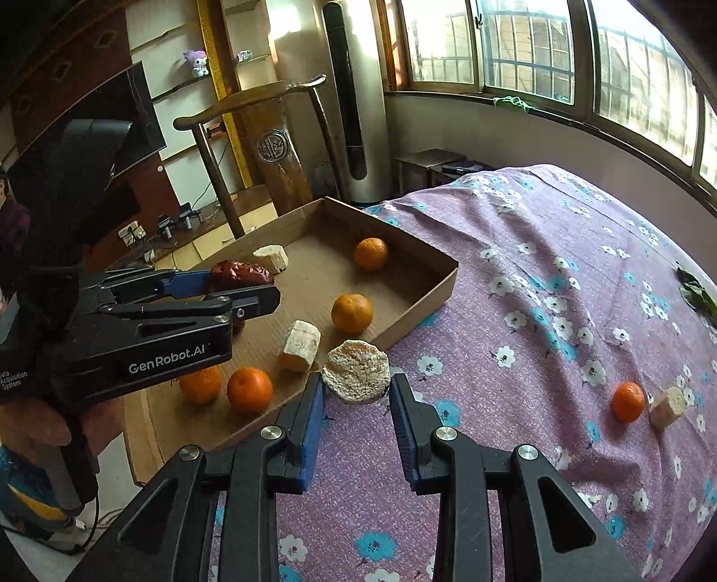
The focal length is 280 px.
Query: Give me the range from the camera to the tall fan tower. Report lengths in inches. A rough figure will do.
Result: 58 inches
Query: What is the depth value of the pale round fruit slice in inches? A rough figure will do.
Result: 5 inches
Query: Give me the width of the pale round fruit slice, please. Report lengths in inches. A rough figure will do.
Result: 1 inch
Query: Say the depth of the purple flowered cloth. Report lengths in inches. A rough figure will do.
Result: 8 inches
